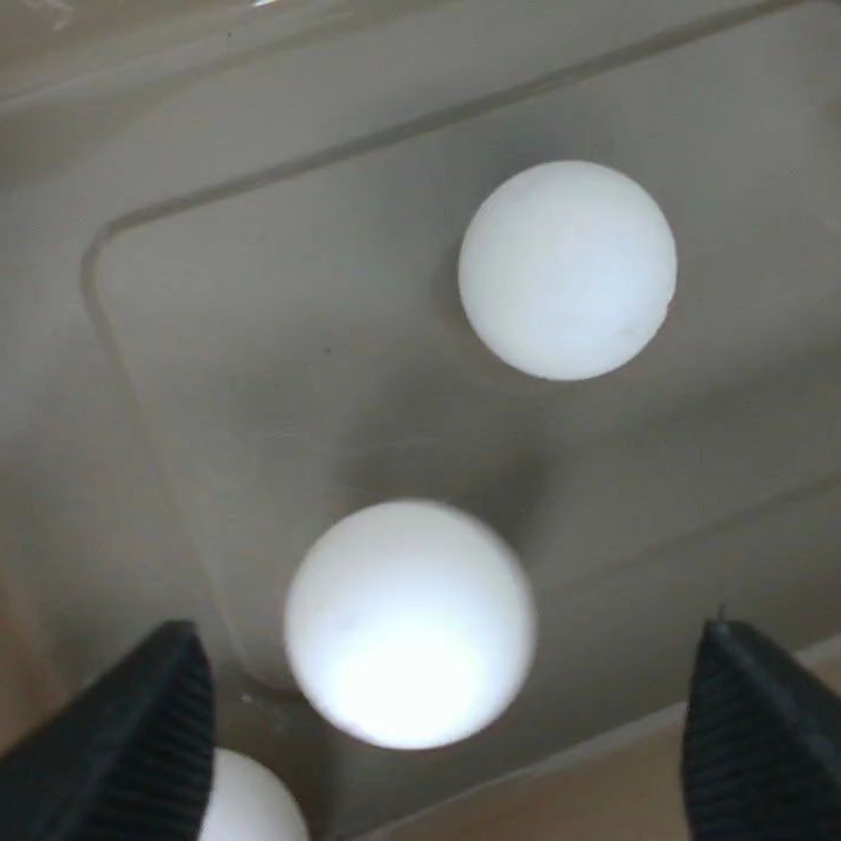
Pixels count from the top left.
From where this photo was taken, how far away is the ball at (x=567, y=247)? -> Approx. 18.0 centimetres.
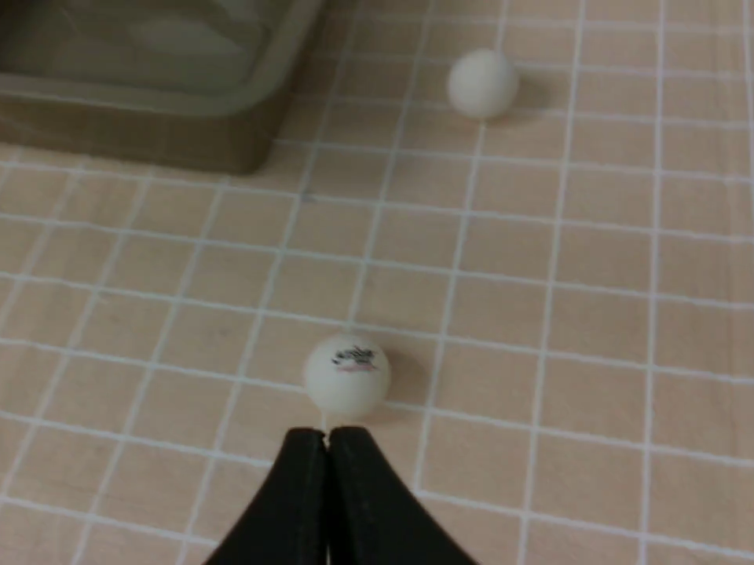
From where this photo was taken, how far away is the ball at (x=345, y=363)? -> Approx. 31.0 centimetres.
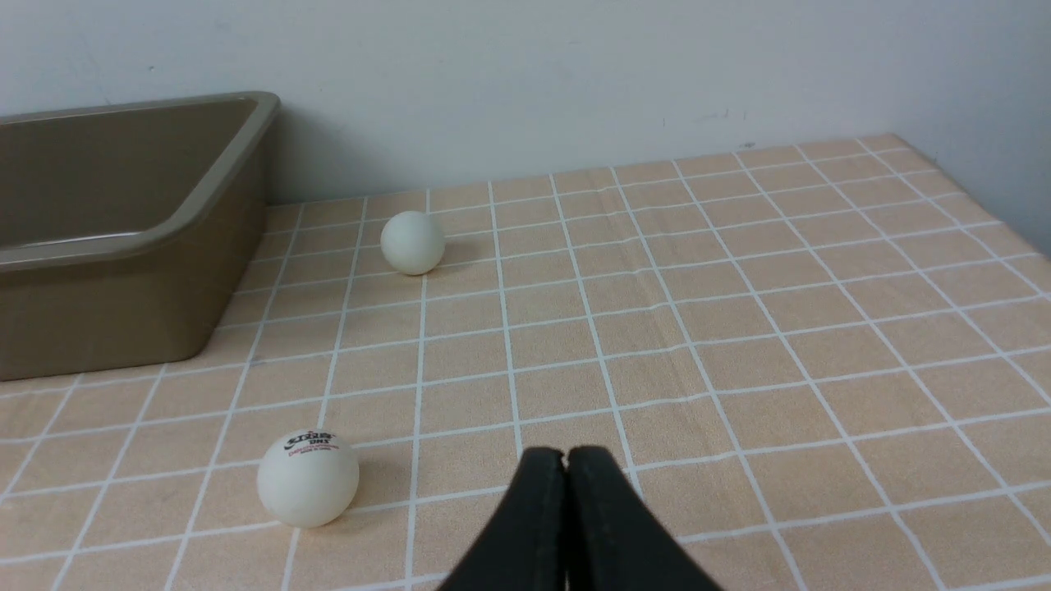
From where this photo was taken, how far away is the ball at (x=308, y=466)? -> Approx. 29.2 centimetres.
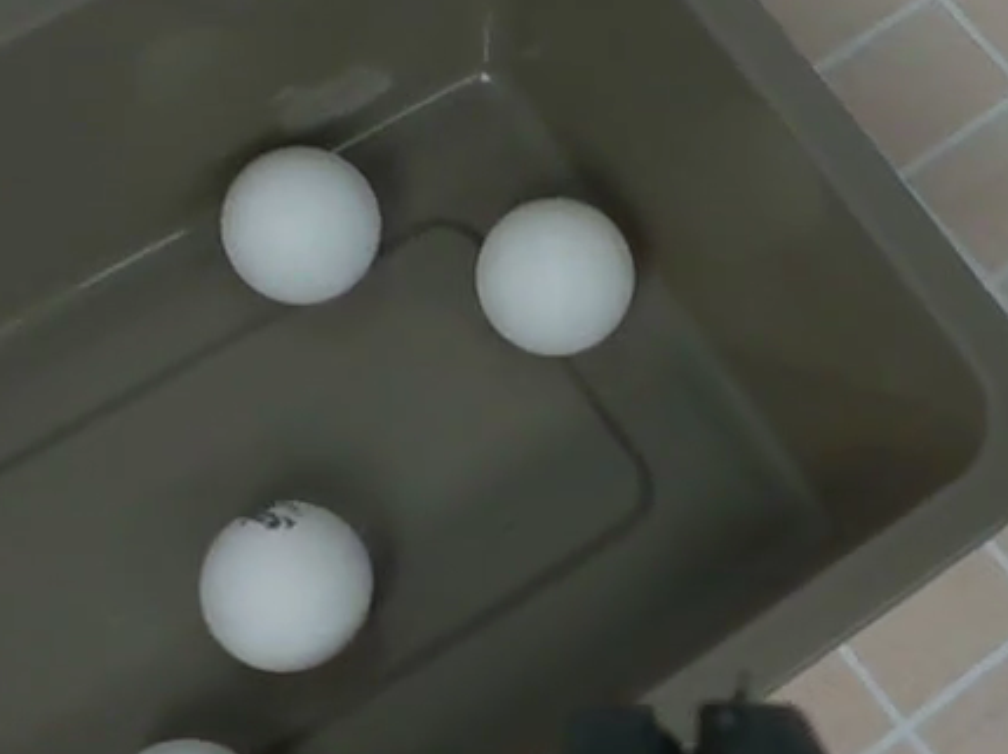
From where this photo was taken, how far away is the ball at (x=304, y=212)? -> Approx. 52.4 centimetres.
